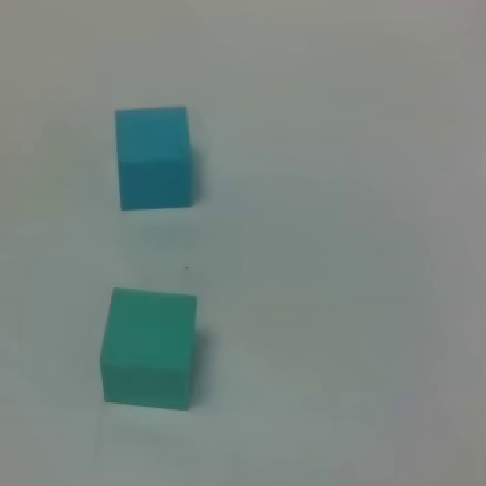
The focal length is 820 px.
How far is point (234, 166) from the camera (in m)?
0.49
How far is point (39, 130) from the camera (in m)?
0.51
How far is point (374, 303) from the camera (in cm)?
42.2
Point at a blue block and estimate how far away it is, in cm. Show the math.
Pixel: (152, 137)
Endpoints: (152, 108), (158, 207)
Apparent size = sqrt((158 - 152)^2 + (207 - 108)^2) = 99 px
Physical size ≈ 5.4 cm
Distance from the camera = focal length * physical size / apparent size = 820 * 5.4 / 99 = 44.7 cm
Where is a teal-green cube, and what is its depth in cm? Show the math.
Pixel: (147, 356)
Endpoints: (143, 406), (154, 291)
Apparent size = sqrt((154 - 143)^2 + (406 - 291)^2) = 116 px
Physical size ≈ 5.4 cm
Distance from the camera = focal length * physical size / apparent size = 820 * 5.4 / 116 = 38.2 cm
